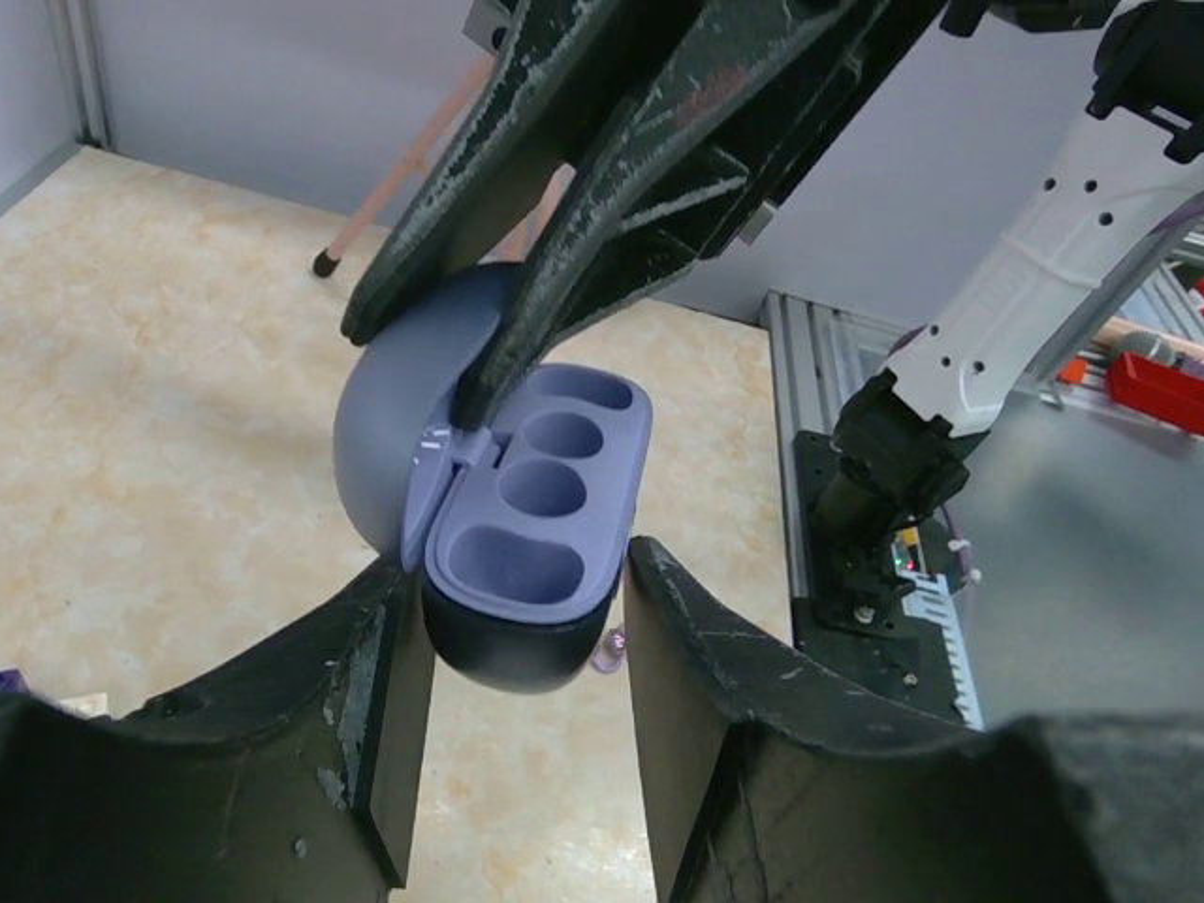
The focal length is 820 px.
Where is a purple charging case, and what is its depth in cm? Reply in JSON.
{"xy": [497, 503], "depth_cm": 11.9}
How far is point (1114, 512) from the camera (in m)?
0.73
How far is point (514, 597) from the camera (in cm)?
11.7
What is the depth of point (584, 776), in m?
0.47
